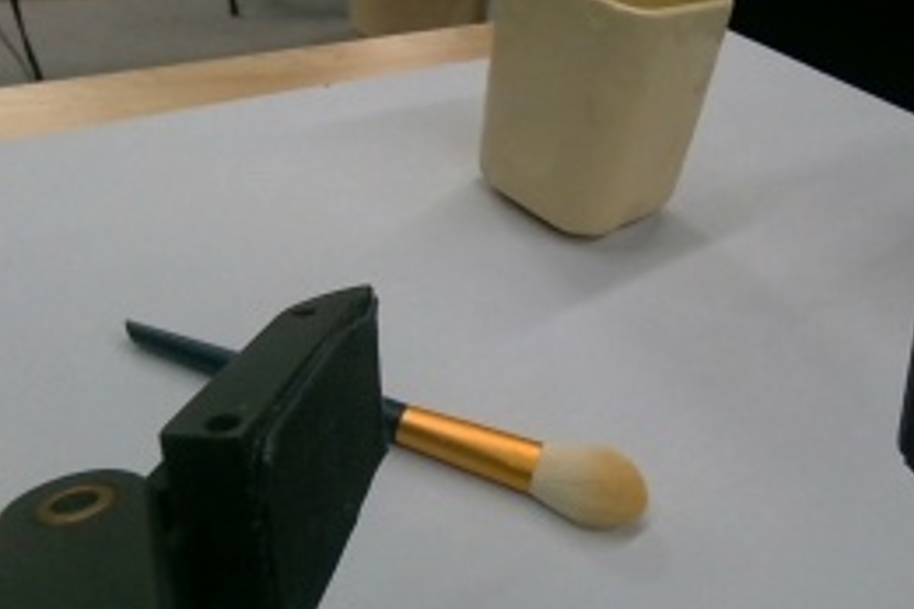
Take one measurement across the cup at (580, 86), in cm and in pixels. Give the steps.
Physical size ≈ 9.8 cm
Edge pixels: (492, 59), (696, 122)
Apparent size = √((696 − 492)² + (122 − 59)²) = 214 px
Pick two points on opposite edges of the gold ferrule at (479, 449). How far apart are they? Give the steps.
Physical size ≈ 4.6 cm
Edge pixels: (399, 423), (535, 468)
Apparent size = √((535 − 399)² + (468 − 423)²) = 143 px
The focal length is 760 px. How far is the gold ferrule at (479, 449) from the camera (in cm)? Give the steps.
Distance = focal length × physical size / apparent size = 760 × 4.6 / 143 = 24.4 cm
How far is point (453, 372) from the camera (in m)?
0.282
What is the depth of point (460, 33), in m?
0.609
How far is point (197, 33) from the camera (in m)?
2.152
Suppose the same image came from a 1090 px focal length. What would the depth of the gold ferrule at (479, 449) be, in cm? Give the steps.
Distance = focal length × physical size / apparent size = 1090 × 4.6 / 143 = 35.1 cm
